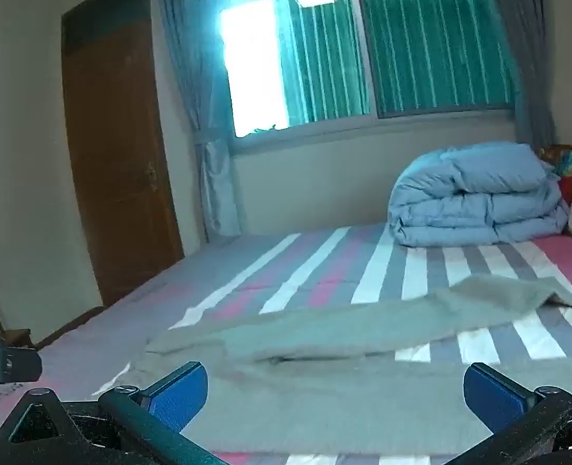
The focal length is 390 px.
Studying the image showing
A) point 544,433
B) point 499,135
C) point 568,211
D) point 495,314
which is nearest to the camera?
point 544,433

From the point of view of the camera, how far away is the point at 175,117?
82.24 inches

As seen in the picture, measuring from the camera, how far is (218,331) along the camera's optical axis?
705mm

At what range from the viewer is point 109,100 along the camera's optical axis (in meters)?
2.190

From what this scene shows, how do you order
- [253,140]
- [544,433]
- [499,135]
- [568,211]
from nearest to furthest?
1. [544,433]
2. [568,211]
3. [499,135]
4. [253,140]

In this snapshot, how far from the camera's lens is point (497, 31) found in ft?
4.964

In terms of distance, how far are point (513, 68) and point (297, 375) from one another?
69.94 inches

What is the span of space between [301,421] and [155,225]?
6.730 ft

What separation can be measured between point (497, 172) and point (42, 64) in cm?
276.0

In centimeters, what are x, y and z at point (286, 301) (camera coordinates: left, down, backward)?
(-0.1, 14.7, -82.1)

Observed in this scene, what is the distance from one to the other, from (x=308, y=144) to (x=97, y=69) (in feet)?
5.008

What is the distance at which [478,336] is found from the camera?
1.712 ft

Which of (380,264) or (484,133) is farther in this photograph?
(484,133)

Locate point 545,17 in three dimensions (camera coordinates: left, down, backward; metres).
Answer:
(-1.229, -1.140, -1.394)

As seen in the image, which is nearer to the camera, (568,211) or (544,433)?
(544,433)

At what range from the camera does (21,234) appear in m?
2.029

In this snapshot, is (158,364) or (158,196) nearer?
(158,364)

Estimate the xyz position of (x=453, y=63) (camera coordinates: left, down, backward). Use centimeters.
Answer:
(-82.4, -89.8, -172.8)

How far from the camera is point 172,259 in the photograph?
89.81 inches

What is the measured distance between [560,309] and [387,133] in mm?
1442

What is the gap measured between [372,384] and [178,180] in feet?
6.305

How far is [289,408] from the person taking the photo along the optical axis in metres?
0.431

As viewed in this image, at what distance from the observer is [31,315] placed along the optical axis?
2039 mm
